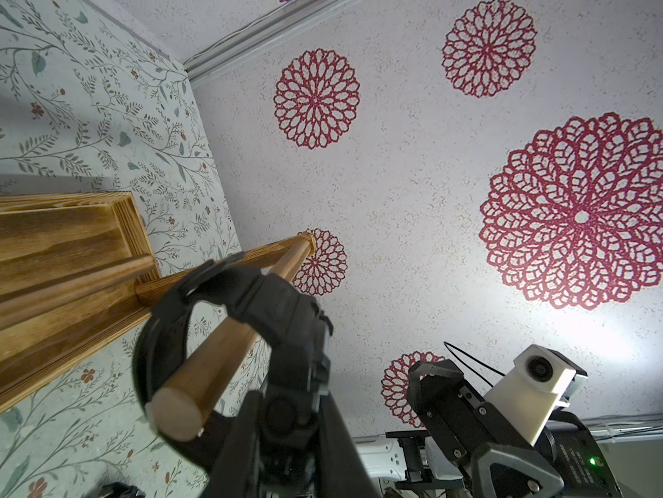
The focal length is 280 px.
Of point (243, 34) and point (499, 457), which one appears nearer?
point (499, 457)

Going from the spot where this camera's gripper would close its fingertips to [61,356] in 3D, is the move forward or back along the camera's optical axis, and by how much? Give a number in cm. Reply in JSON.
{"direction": "forward", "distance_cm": 13.8}

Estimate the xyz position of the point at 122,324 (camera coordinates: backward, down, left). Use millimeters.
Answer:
(-295, 83, 244)

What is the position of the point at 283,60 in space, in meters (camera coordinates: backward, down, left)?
(-0.656, -0.426, 0.119)

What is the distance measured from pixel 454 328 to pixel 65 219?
2.555 feet

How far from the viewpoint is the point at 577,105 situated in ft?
2.03

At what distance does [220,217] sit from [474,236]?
0.58 metres

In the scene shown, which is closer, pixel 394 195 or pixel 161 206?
pixel 161 206

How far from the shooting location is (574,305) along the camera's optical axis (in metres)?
0.69

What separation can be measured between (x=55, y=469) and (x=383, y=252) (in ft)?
2.12

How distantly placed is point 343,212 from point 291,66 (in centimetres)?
35.1

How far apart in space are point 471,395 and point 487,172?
19.38 inches

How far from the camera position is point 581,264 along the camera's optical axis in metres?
0.67

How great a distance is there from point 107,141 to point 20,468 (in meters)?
0.34

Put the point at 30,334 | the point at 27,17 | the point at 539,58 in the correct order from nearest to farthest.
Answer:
the point at 30,334, the point at 27,17, the point at 539,58

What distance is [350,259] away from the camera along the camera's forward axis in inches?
28.89

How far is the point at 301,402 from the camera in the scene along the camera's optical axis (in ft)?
0.25

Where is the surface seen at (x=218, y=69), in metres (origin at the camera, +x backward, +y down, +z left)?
(-0.657, -0.420, 0.285)

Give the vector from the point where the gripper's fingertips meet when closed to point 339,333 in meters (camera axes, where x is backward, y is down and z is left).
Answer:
(-0.679, 0.166, -0.028)

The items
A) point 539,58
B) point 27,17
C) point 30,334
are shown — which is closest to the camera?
point 30,334

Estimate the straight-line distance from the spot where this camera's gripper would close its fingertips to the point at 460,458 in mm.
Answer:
288

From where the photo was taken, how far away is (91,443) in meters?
0.24

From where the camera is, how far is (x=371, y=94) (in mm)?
653

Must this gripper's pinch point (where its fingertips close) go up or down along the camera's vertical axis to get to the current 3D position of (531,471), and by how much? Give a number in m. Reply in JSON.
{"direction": "down", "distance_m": 0.115}

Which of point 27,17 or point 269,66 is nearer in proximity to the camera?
point 27,17

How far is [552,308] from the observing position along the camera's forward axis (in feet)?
2.29

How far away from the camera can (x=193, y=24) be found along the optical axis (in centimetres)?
52.4
